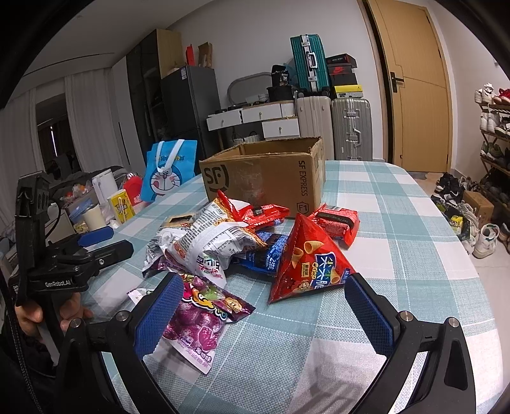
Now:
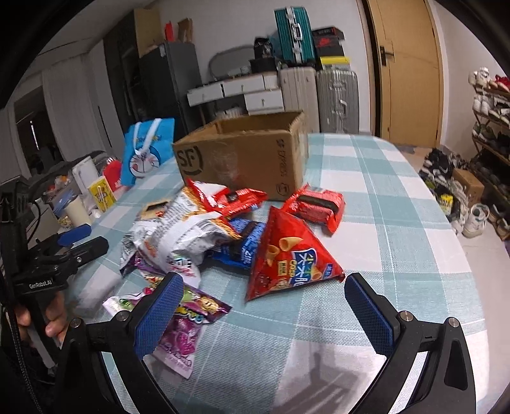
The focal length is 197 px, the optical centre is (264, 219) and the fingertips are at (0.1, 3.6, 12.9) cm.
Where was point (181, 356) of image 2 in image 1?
[202, 351]
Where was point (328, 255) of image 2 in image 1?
[346, 261]
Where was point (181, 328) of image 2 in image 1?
[206, 323]
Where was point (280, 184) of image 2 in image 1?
[300, 203]
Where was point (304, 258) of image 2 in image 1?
[325, 261]
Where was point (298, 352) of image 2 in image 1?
[317, 350]
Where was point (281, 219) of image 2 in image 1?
[306, 224]
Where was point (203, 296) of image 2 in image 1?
[228, 296]
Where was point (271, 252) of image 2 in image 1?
[295, 254]
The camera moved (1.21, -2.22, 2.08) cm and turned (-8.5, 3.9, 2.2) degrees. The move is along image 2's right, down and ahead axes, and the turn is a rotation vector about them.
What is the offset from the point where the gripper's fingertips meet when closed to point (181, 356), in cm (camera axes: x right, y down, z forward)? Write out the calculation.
In image 1: (202, 351)
Lens distortion: too large to triangulate
Depth: about 13.1 cm
Right of the camera: about -7.3 cm
Down from the camera: about 12.1 cm
From the fingertips = (right, down, depth) - fingertips = (-7.3, 12.1, 13.1) - (0.1, 3.6, 12.9) = (-7.4, 8.5, 0.2) cm
If I closed now, would that point be between the fingertips? no
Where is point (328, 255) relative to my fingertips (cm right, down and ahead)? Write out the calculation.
In image 1: (346, 261)
Lens distortion: small
With the camera's turn undone = (346, 261) rotated by (8.5, -3.9, -2.2) degrees = (330, 228)
Shift in y = 228 - 255 = -27 px
Pixels from centre = 228 - 219 = 9 px
Depth = (focal length * move down - pixels from centre * move ahead) / shift = (197 * (-2.22) - 9 * 2.08) / (-27) = (-437.34 - 18.72) / (-27) = -456.06 / (-27) = 16.9 cm
Right of the camera: about 5.8 cm
Down from the camera: about 3.3 cm
From the fingertips = (right, down, depth) - fingertips = (5.8, 3.3, 16.9) - (0.1, 3.6, 12.9) = (5.7, -0.3, 4.0) cm
If I closed now, would that point be between the fingertips? no
